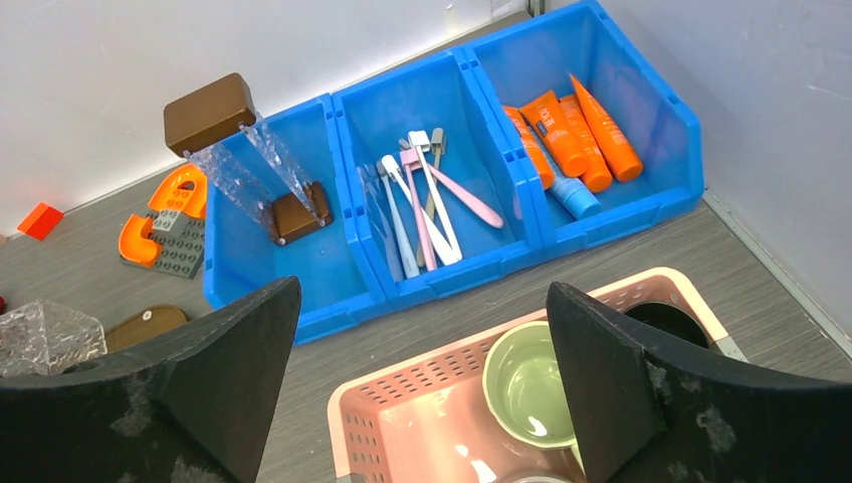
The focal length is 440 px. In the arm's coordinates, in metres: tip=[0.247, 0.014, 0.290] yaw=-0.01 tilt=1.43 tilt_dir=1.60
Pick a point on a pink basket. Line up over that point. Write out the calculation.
Pink basket: at (415, 428)
Where the gripper would land: (491, 402)
Error right in the picture ≈ -0.080 m
Error up in the picture ≈ -0.005 m
Picture right, in the arm's axes = (cos(yaw), sin(yaw)) = (cos(-0.01), sin(-0.01)) = (1.000, -0.010)
Picture up, in the arm's axes = (-sin(yaw), cos(yaw)) = (0.010, 1.000)
Move = error right × picture right + error up × picture up = -0.080 × (1.000, -0.010) + (-0.005) × (0.010, 1.000) = (-0.080, -0.004) m
Target = tip + move = (0.247, 0.014) + (-0.080, -0.004) = (0.167, 0.010) m
Length of the move = √((-0.080)² + (-0.004)²) = 0.080 m
Lined up before the move (within 0.02 m)? 0.080 ≥ 0.02, so no
